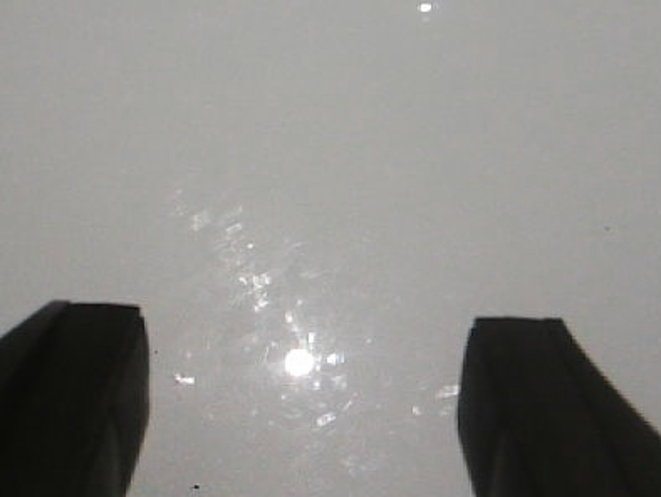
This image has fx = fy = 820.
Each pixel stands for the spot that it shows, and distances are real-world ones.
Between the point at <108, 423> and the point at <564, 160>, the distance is 40 centimeters.
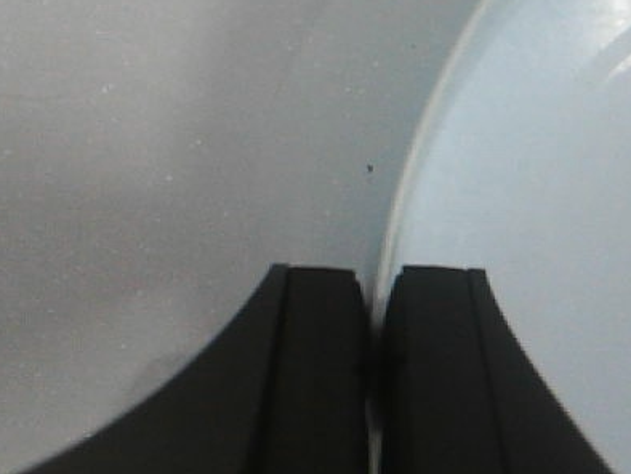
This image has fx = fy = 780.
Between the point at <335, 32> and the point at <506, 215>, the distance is 5 centimeters.
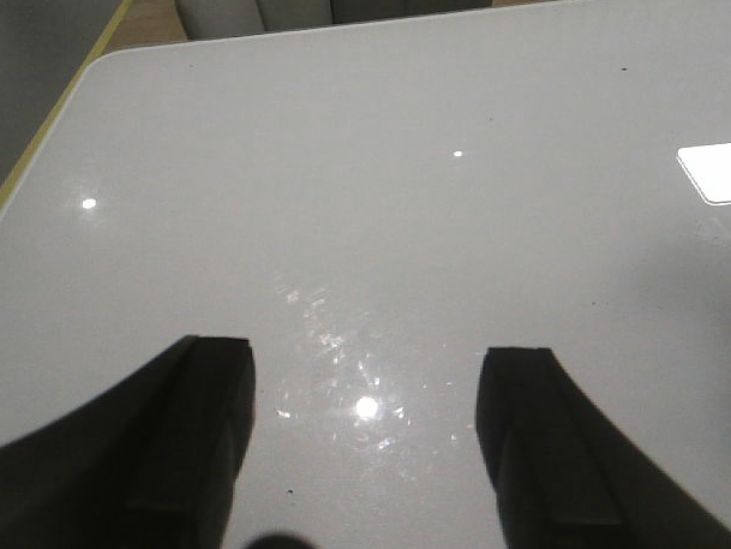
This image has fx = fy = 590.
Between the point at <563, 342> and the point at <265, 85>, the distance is 45 centimeters.
